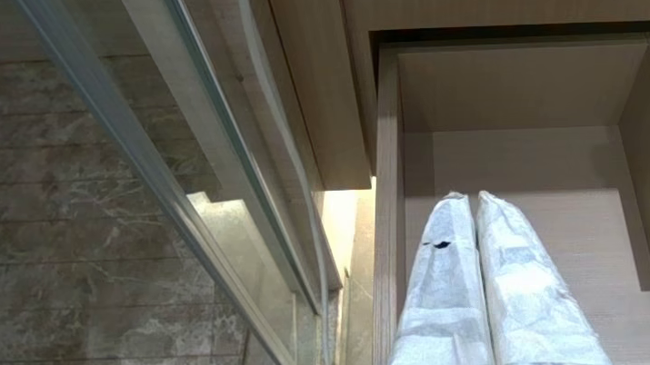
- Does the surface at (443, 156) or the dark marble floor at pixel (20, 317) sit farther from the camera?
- The dark marble floor at pixel (20, 317) is further.
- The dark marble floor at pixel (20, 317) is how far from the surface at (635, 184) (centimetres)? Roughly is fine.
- That's roughly 81cm.
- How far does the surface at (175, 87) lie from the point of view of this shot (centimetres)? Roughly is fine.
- Maybe 41cm.
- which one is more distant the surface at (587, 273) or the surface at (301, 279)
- I think the surface at (301, 279).
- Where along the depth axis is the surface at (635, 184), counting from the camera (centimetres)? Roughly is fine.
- Its depth is about 57cm.
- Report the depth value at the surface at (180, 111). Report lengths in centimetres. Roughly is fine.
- About 42cm.
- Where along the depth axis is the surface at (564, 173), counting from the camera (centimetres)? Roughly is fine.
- I'd estimate 60cm.
